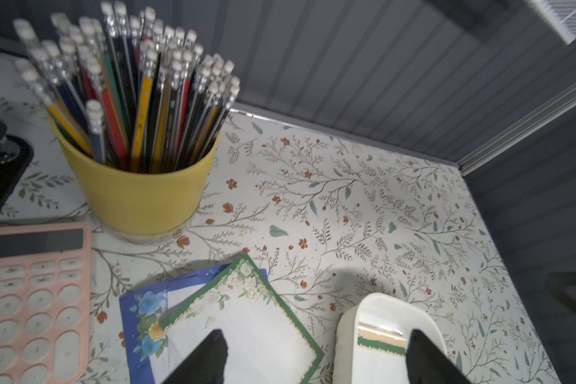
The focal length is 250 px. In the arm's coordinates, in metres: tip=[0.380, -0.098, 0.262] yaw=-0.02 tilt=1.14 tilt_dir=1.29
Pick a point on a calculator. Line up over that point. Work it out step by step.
Calculator: pixel (23, 267)
Going straight down, the gripper lands at: (206, 370)
Error right in the image ≈ -0.178 m
Error up in the image ≈ 0.069 m
Image right, in the arm's axes = (cos(yaw), sin(yaw)) = (cos(-0.02), sin(-0.02)) = (1.000, -0.020)
Image up, in the arm's axes = (-sin(yaw), cos(yaw)) = (0.020, 1.000)
Move = error right · image right + error up · image up = -0.178 · (1.000, -0.020) + 0.069 · (0.020, 1.000) = (-0.177, 0.073) m
Target = tip + move = (0.380, -0.098) + (-0.177, 0.073) = (0.203, -0.025) m
Distance to move = √((-0.177)² + 0.073²) = 0.191 m
Already lined up (within 0.02 m)? 0.191 ≥ 0.02, so no
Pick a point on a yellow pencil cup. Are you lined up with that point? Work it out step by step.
Yellow pencil cup: pixel (145, 205)
Going straight down, the gripper lands at: (206, 370)
Error right in the image ≈ -0.091 m
Error up in the image ≈ 0.102 m
Image right, in the arm's axes = (cos(yaw), sin(yaw)) = (cos(-0.02), sin(-0.02)) = (1.000, -0.020)
Image up, in the arm's axes = (-sin(yaw), cos(yaw)) = (0.020, 1.000)
Move = error right · image right + error up · image up = -0.091 · (1.000, -0.020) + 0.102 · (0.020, 1.000) = (-0.089, 0.104) m
Target = tip + move = (0.380, -0.098) + (-0.089, 0.104) = (0.291, 0.006) m
Distance to move = √((-0.089)² + 0.104²) = 0.137 m
Lined up (within 0.02 m)? 0.137 ≥ 0.02, so no
